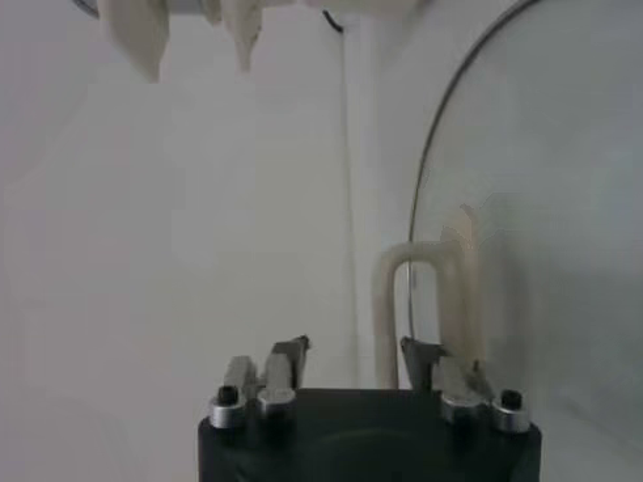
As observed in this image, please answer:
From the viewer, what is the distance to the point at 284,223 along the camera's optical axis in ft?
1.898

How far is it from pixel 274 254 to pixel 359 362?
0.584 ft

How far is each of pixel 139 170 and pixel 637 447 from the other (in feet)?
1.862

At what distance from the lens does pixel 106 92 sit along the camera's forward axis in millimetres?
564

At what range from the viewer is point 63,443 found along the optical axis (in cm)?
54.3

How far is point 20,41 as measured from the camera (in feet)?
1.830

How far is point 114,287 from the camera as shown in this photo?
556 millimetres

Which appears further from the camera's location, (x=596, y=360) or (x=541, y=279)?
(x=541, y=279)

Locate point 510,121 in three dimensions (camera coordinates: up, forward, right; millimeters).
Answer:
(58, 203, 91)

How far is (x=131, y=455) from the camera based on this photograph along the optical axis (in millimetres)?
550

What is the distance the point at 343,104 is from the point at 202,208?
23.4 cm

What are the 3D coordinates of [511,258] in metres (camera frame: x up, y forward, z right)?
(-0.009, 0.211, 0.095)

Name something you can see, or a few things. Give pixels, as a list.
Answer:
- handle (423, 308)

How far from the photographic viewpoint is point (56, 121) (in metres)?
0.558

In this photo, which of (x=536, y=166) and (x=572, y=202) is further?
(x=536, y=166)

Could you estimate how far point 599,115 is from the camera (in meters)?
0.150

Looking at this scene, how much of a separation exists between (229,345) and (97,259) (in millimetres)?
198

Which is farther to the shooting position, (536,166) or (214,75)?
(214,75)
